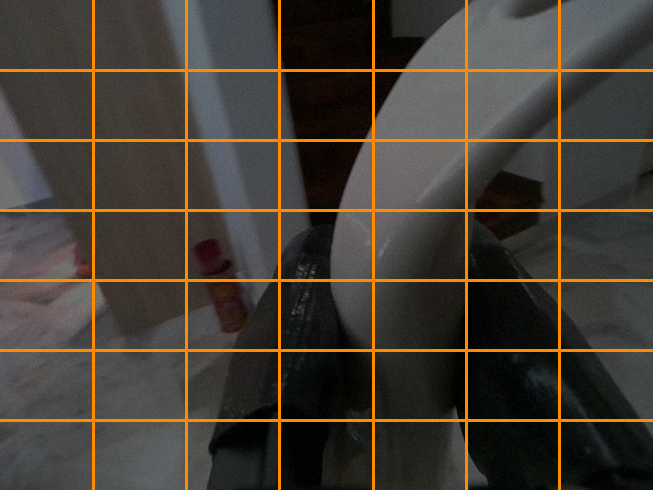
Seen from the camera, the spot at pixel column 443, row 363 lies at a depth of 2.6 inches.
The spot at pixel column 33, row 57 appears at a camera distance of 39.2 inches.
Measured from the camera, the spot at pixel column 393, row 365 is 2.5 inches away.
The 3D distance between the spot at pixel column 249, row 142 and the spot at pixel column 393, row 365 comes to 34.9 inches.
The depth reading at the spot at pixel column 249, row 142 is 35.5 inches.
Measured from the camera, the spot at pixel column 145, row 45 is 43.1 inches away.
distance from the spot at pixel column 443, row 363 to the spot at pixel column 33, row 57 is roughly 49.7 inches
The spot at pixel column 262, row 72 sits 34.4 inches from the camera.
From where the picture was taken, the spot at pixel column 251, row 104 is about 34.8 inches away.
